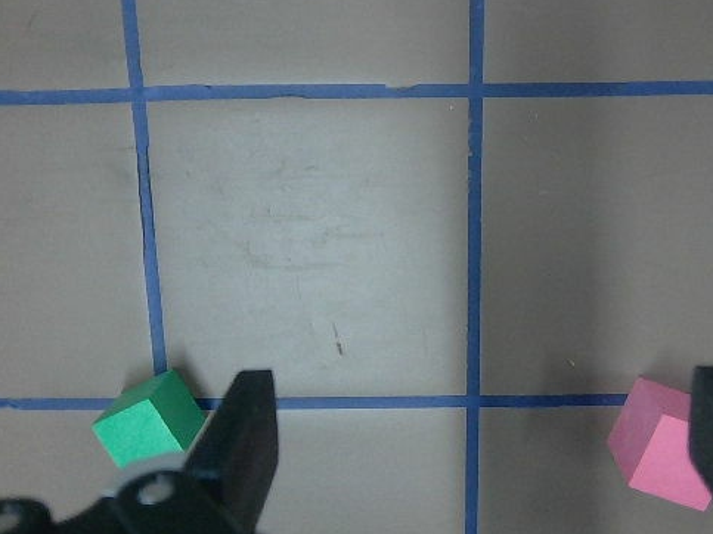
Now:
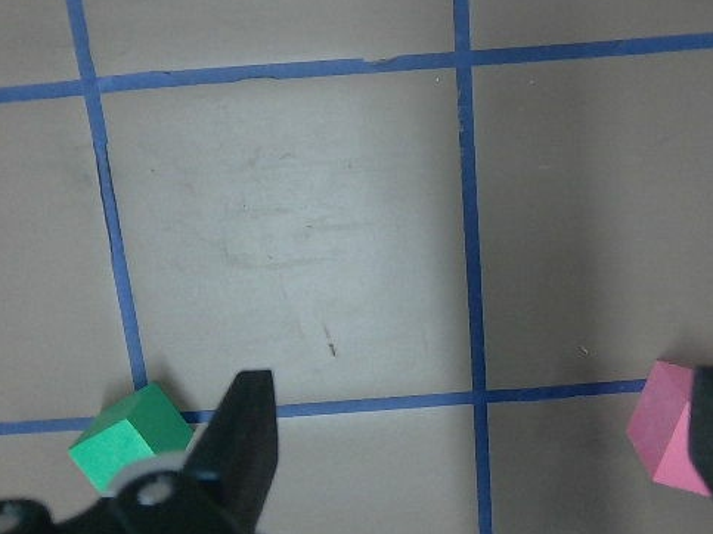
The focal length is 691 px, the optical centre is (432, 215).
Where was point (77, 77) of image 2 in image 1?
[127, 85]
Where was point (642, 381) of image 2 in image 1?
[624, 395]
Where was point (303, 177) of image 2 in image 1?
[324, 188]
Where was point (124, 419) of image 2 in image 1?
[145, 400]
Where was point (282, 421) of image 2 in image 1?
[287, 416]
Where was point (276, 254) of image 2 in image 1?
[295, 257]
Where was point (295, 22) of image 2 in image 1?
[327, 49]
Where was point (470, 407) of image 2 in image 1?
[463, 410]
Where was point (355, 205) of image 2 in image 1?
[369, 217]
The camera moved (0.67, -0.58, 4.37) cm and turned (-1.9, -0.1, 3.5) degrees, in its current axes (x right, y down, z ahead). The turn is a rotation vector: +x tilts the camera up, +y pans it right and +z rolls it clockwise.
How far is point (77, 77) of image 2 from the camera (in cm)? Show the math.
In image 1: (127, 85)
Lens distortion: small
Without the rotation = (127, 85) rotated by (1.9, 0.1, -3.5) degrees = (118, 80)
Shift in x = 118 − 77 = 41 px
Pixels from centre = 118 − 432 = -314 px
Depth = (focal length × move right − pixels from centre × move ahead) / shift = (691 × 0.67 − (-314) × 4.37) / 41 = (462.97 − (-1372.18)) / 41 = 1835.15 / 41 = 44.8 cm
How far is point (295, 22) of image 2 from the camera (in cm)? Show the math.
In image 1: (327, 49)
Lens distortion: small
Without the rotation = (327, 49) rotated by (1.9, 0.1, -3.5) degrees = (317, 31)
Shift in x = 317 − 295 = 22 px
Pixels from centre = 317 − 432 = -115 px
Depth = (focal length × move right − pixels from centre × move ahead) / shift = (691 × 0.67 − (-115) × 4.37) / 22 = (462.97 − (-502.55)) / 22 = 965.52 / 22 = 43.9 cm
